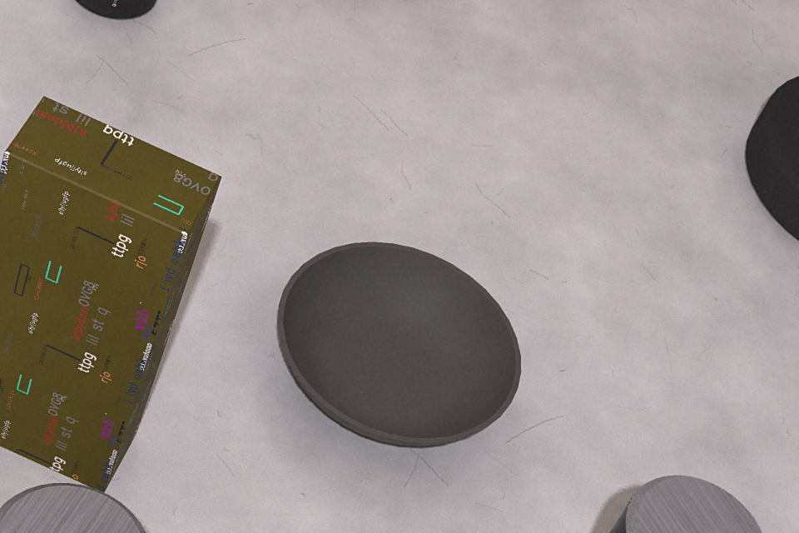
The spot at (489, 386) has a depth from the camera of 1094 millimetres.
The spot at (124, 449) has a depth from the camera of 1008 millimetres.
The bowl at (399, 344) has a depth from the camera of 1114 millimetres.
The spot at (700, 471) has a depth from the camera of 1122 millimetres.
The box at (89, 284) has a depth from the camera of 911 millimetres.
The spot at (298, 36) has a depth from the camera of 1251 millimetres.
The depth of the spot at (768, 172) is 1258 millimetres.
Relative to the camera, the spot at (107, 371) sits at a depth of 946 millimetres.
